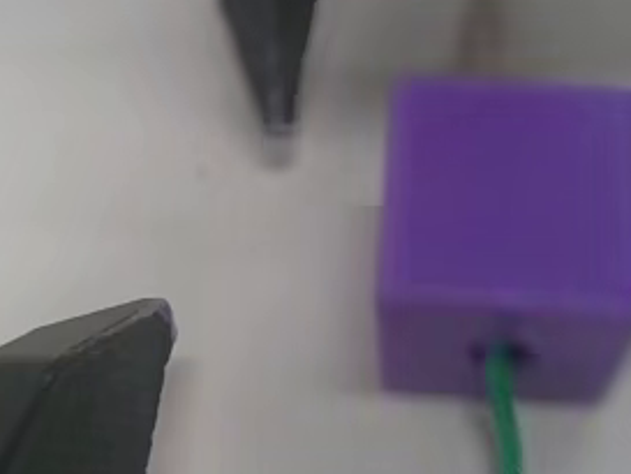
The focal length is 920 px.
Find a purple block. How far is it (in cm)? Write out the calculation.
Position in the image: (511, 220)
Edges: (510, 346), (526, 83)
Span in pixels = sqrt((526 - 510)**2 + (346 - 83)**2) = 263 px
True span ~ 3.0 cm
Distance from the camera = focal length * true span / span in pixels = 920 * 3.0 / 263 = 10.5 cm
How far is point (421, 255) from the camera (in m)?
0.095
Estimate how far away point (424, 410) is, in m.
0.113
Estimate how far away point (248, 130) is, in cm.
13.4
